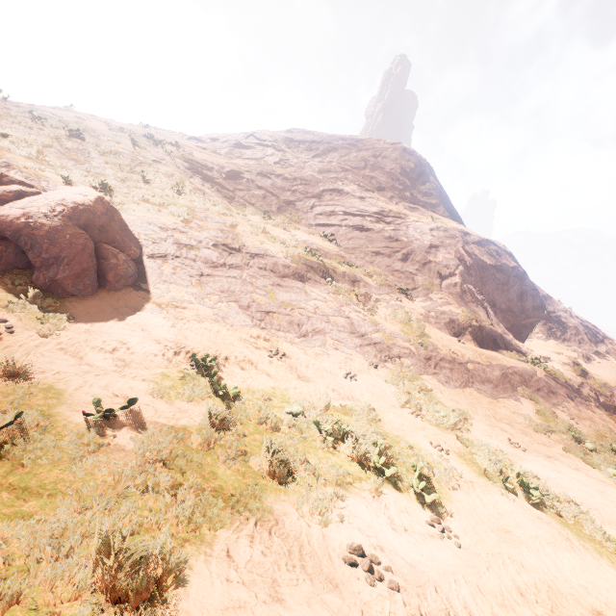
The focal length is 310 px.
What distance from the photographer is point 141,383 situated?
6.72 meters

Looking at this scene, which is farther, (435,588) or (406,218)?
(406,218)

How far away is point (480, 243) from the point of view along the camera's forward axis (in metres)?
26.6

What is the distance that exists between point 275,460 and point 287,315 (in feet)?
24.2

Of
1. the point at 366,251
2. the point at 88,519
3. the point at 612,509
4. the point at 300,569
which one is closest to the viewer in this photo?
the point at 88,519

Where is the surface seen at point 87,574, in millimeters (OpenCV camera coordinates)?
(-1946, 2344, 2713)

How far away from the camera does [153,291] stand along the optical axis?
406 inches

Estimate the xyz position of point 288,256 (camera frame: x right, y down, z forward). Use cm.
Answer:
(-97, -252, 1509)

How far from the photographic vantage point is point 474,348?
16047 mm

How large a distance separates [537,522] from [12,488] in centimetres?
900

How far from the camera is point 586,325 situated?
2855cm

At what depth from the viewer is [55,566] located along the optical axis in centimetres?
256

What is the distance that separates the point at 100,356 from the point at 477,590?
8.22 m

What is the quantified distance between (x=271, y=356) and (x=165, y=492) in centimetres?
611

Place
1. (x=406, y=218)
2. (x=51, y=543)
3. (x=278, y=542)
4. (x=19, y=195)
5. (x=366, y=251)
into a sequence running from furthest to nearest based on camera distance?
(x=406, y=218) → (x=366, y=251) → (x=19, y=195) → (x=278, y=542) → (x=51, y=543)

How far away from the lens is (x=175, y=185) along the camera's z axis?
17.6 meters

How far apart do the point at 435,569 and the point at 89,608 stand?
4302 mm

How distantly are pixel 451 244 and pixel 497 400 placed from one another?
14.4m

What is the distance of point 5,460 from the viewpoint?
3936 mm

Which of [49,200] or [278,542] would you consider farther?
[49,200]

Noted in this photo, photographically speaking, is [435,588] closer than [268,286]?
Yes

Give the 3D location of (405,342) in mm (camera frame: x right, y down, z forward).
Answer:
(4416, 1544, 13922)

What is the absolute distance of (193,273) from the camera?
11.8m
